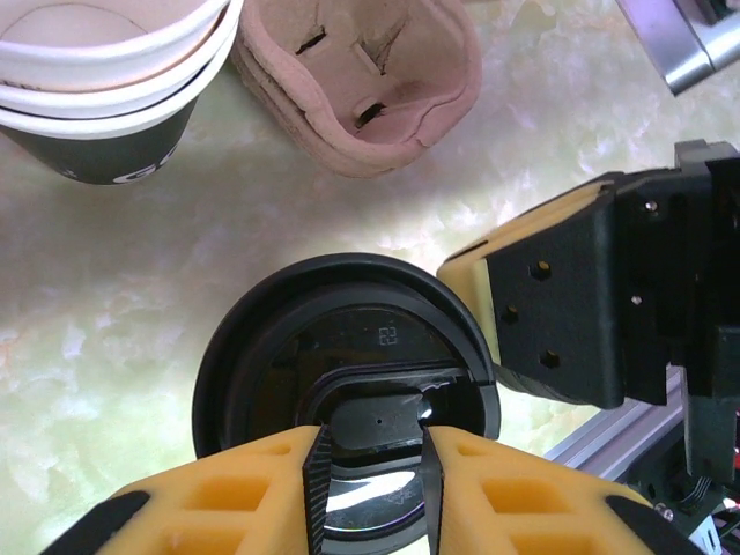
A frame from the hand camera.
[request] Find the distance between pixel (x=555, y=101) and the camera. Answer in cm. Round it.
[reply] 33 centimeters
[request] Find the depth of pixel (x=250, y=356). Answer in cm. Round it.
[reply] 12 centimeters
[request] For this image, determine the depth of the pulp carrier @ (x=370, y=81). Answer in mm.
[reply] 243 millimeters
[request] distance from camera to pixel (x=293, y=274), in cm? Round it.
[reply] 12 centimeters
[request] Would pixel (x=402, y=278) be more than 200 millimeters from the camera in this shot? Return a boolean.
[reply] False
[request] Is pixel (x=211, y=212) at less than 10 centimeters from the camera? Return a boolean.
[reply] False
